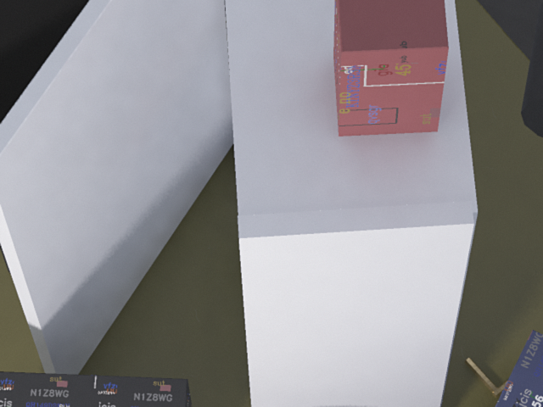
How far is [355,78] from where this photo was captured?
142.5cm

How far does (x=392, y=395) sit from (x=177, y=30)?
35.9 centimetres

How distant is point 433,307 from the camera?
5.338ft

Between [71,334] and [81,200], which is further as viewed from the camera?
[71,334]

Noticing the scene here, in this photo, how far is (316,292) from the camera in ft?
5.195

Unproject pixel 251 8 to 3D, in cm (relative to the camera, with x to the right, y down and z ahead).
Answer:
(-1.4, -14.0, 154.9)

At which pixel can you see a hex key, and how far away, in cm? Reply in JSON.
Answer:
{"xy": [485, 378], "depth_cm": 195.9}

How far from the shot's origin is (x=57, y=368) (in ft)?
6.227

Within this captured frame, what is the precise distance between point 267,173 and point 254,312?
154 millimetres

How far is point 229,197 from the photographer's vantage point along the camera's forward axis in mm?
2040

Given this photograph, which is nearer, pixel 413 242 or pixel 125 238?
pixel 413 242

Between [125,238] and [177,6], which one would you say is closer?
[177,6]

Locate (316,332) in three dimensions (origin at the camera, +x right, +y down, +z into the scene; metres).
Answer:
(0.035, 0.100, 1.662)

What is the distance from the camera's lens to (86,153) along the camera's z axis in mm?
1673

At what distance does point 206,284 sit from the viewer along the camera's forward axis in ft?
6.579

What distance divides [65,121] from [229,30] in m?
0.147

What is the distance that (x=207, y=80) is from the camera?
1.874 m

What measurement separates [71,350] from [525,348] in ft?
1.454
